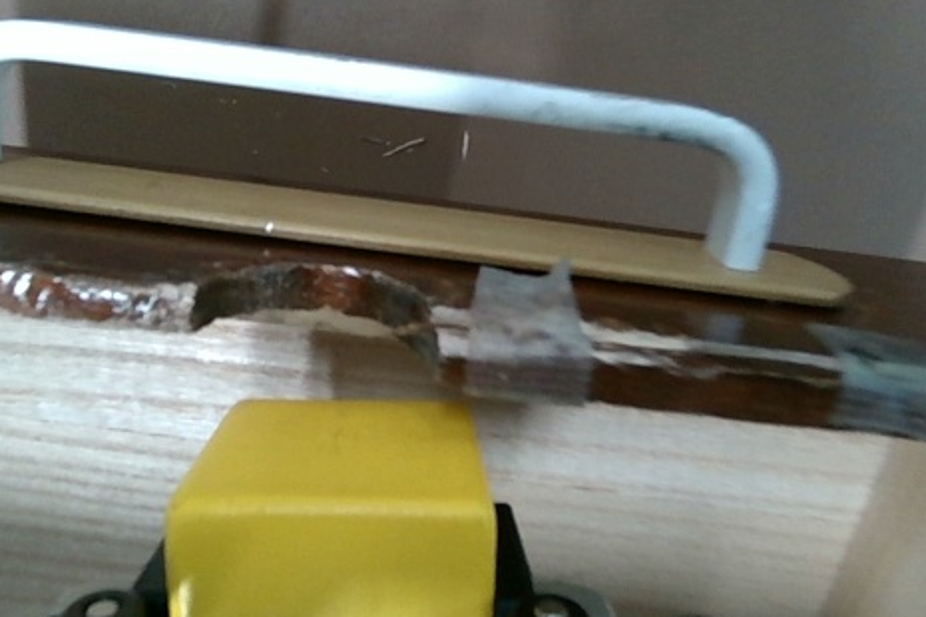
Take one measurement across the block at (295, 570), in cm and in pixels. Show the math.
True size ≈ 5.0 cm
Edges: (166, 570), (494, 570)
Size in the image = 494 − 166 = 328 px
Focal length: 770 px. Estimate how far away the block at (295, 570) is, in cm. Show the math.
Distance from the camera = focal length × true size ÷ size in the image = 770 × 5.0 ÷ 328 = 11.7 cm
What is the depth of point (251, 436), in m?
0.141
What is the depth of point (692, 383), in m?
0.122
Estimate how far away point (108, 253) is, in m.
0.132
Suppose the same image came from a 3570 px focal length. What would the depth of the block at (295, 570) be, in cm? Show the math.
Distance from the camera = focal length × true size ÷ size in the image = 3570 × 5.0 ÷ 328 = 54.4 cm
